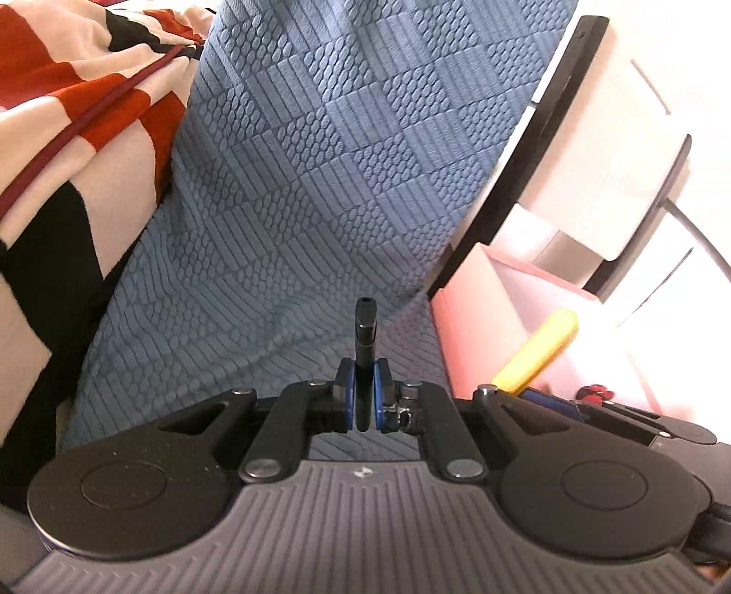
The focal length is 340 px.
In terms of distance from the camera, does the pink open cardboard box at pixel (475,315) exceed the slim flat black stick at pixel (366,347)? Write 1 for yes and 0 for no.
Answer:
1
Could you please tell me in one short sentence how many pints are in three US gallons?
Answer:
There are 24 US pints in three US gallons.
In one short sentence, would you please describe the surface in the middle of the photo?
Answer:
It is a blue quilted fabric with a checked, textured pattern.
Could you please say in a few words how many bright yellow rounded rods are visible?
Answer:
Just one
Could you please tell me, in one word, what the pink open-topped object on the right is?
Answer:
Box
